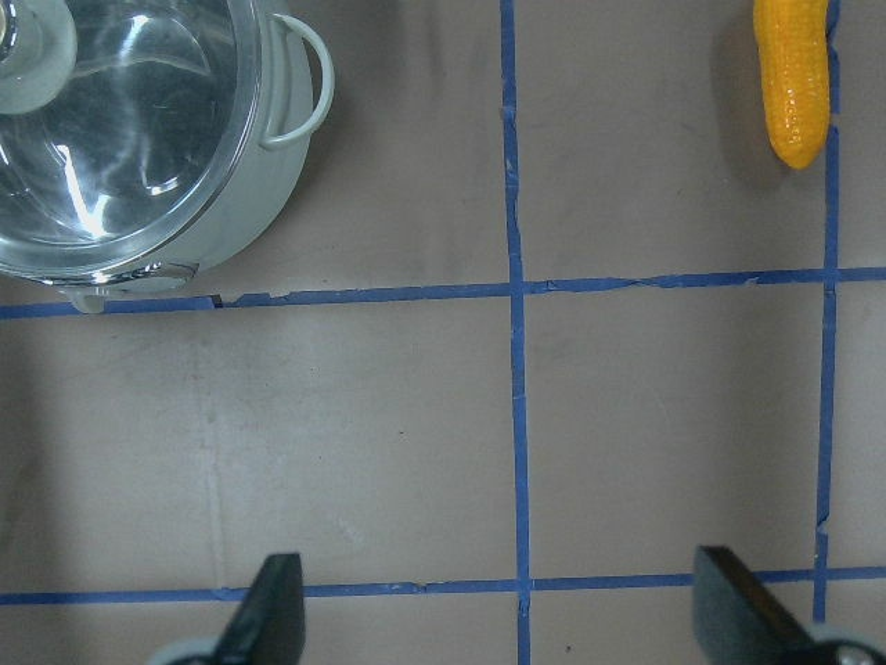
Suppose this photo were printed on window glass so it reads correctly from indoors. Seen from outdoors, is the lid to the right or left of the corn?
right

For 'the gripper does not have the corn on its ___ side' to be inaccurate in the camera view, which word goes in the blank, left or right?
right

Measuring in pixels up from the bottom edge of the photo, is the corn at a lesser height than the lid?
no

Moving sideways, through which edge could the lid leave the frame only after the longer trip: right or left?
right

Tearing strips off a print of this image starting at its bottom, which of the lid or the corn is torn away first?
the lid

